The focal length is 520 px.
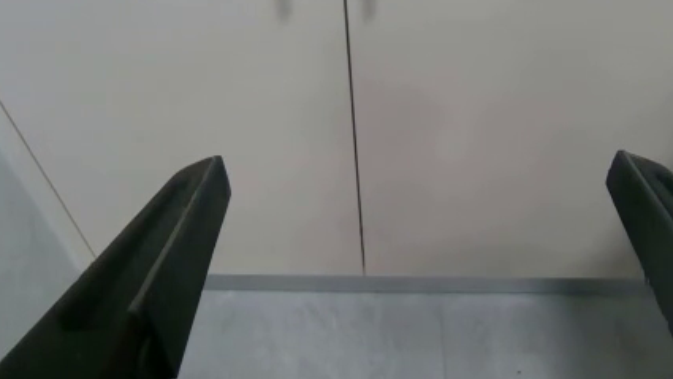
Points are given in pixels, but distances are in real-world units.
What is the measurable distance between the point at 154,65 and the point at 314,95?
6.72 inches

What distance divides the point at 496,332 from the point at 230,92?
56.2cm

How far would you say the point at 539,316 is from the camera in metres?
0.83

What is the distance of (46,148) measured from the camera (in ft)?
2.15

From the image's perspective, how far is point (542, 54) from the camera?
0.51 m

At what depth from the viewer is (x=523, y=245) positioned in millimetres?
711

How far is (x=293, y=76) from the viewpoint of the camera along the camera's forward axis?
22.02 inches

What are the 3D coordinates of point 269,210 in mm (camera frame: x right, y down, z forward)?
(-88, 28, 704)

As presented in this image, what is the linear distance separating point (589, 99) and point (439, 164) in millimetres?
186

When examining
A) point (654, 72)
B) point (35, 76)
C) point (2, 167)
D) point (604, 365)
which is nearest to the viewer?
point (654, 72)

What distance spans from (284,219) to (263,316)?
0.836 feet

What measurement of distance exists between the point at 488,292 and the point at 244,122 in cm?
52.4

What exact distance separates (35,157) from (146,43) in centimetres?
24.1

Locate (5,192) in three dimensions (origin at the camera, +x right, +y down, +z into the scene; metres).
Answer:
(-0.412, 0.004, 0.678)

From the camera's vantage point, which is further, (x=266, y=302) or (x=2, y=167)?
(x=266, y=302)

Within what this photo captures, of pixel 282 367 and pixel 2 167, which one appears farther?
pixel 282 367

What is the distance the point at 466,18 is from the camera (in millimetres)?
494

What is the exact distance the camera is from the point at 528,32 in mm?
497

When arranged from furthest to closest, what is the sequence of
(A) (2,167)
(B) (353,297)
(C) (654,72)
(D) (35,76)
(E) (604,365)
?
(B) (353,297) → (E) (604,365) → (A) (2,167) → (D) (35,76) → (C) (654,72)

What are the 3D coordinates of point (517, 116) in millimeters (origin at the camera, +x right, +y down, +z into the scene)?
(204, -82, 566)

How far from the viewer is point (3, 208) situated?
26.61 inches

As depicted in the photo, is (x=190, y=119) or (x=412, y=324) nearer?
(x=190, y=119)

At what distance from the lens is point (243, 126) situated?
24.03 inches
